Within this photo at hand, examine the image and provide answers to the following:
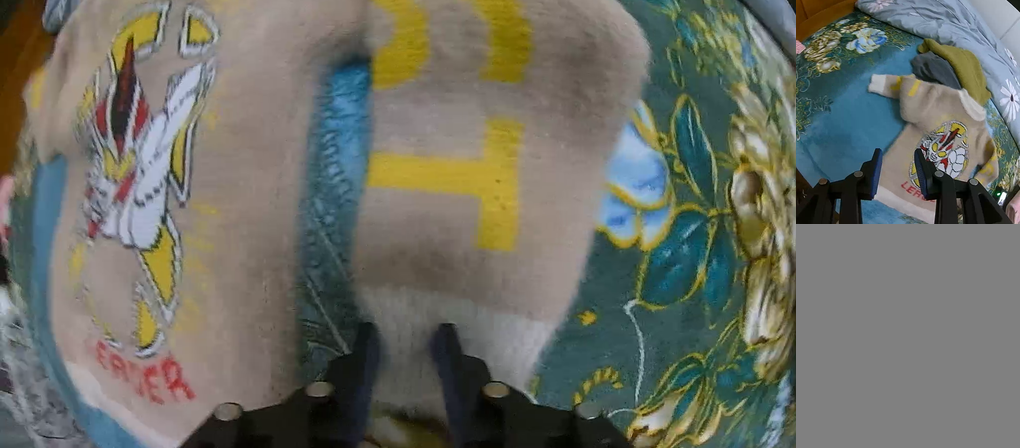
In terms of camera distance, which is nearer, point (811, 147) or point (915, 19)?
point (811, 147)

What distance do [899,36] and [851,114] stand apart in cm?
43.5

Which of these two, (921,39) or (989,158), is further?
(921,39)

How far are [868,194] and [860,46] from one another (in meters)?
0.55

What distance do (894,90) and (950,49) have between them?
0.926ft

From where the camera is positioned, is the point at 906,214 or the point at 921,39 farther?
the point at 921,39

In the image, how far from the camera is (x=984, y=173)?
361 mm

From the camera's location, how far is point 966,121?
14.53 inches

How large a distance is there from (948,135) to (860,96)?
0.32m

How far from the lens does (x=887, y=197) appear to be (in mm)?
280

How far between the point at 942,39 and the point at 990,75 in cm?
29.3

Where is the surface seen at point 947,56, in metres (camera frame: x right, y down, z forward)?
(0.146, -0.202, 0.379)

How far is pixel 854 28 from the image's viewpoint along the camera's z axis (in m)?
0.47

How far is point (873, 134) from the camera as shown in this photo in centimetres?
34.6

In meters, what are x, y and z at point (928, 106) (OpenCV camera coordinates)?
(0.059, -0.017, 0.340)

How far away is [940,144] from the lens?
359 millimetres

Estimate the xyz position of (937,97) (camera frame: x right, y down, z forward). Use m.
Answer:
(0.089, -0.044, 0.343)

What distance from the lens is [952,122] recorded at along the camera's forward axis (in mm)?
362

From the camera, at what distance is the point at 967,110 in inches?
14.10

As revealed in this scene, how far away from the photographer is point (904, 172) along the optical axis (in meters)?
0.31

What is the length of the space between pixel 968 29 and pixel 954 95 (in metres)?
0.48
